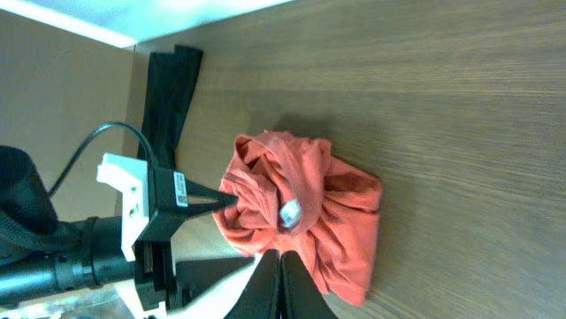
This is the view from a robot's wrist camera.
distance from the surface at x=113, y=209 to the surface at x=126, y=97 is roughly 38 centimeters
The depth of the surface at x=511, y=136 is 27 centimeters.
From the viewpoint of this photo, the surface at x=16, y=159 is 19 centimeters away.
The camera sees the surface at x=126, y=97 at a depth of 94 centimeters.
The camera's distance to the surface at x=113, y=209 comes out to 97 centimeters.
